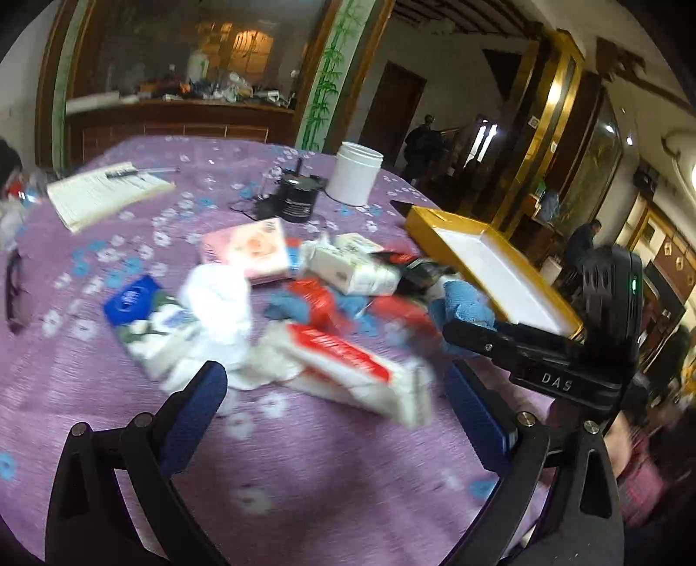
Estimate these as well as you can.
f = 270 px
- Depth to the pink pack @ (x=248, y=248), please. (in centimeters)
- 22.1 cm
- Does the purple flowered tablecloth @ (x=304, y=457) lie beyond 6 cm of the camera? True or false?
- true
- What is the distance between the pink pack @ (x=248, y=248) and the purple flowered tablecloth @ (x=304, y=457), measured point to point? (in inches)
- 6.6 in
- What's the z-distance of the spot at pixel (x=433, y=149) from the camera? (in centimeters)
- 286.2 cm
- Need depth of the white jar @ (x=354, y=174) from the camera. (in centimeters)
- 44.6 cm
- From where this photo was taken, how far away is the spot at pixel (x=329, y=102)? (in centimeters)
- 120.6 cm
